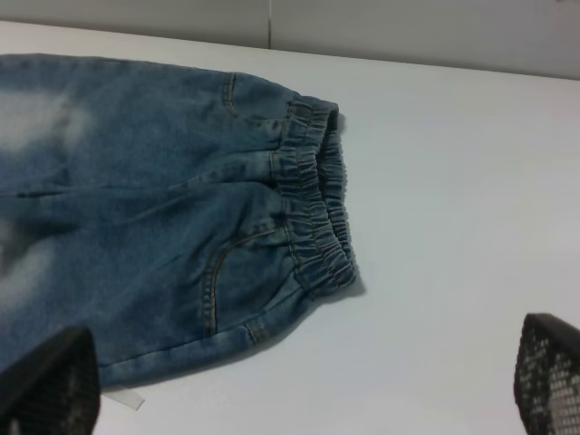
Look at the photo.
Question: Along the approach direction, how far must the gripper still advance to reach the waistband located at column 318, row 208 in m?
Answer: Looks like 0.346 m.

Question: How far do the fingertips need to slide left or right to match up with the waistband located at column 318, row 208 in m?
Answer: For the waistband located at column 318, row 208: 0.032 m right.

